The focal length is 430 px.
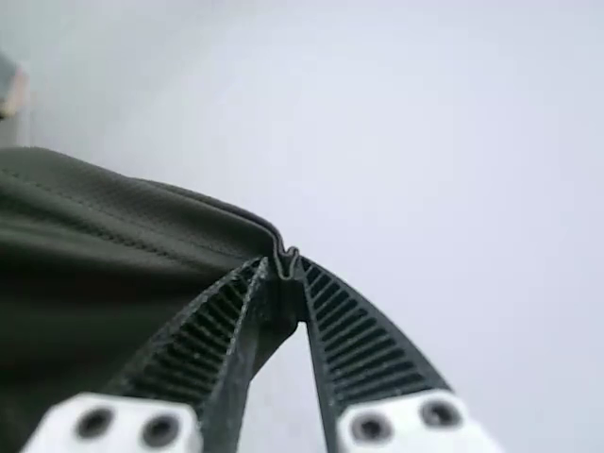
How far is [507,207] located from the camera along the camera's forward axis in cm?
39.6

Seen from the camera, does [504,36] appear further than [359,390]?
Yes

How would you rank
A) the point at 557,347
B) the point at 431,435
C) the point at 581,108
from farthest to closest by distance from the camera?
the point at 581,108 → the point at 557,347 → the point at 431,435

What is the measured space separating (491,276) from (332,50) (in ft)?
0.97

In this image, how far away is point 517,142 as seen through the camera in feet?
1.34

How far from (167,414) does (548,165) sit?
0.42m

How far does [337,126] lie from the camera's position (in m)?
0.46

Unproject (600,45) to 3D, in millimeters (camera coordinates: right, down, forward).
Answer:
(297, -171, 417)

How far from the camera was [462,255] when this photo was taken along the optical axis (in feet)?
1.29

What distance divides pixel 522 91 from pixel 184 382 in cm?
44.5

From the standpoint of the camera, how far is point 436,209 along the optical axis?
41.0 cm

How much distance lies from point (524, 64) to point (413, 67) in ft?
0.35

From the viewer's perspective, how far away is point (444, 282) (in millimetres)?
390

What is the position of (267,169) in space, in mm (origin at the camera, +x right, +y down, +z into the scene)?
(-32, -56, 465)

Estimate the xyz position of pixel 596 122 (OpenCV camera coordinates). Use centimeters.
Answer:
(27.9, -9.1, 39.8)

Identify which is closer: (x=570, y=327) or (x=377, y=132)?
(x=570, y=327)

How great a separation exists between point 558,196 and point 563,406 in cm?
17.8

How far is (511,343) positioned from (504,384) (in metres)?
0.04

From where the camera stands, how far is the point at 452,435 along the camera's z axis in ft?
0.23

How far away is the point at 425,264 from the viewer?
15.70 inches

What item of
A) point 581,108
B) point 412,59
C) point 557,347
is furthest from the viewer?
point 412,59

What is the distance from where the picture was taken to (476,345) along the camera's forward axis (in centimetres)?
37.1

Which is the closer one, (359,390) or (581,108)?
(359,390)
